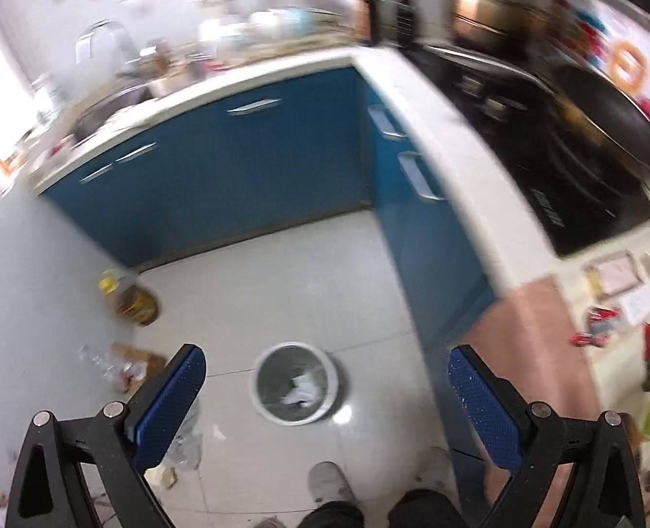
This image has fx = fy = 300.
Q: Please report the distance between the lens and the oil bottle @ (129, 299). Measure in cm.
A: 105.9 centimetres
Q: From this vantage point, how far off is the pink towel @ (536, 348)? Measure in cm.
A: 27.1 centimetres
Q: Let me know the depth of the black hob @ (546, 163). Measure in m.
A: 0.386 metres
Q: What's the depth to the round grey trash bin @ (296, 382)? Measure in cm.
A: 95.5 centimetres
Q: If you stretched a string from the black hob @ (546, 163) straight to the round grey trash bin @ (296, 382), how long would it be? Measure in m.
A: 0.944 metres
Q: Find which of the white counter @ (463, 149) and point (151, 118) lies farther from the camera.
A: point (151, 118)
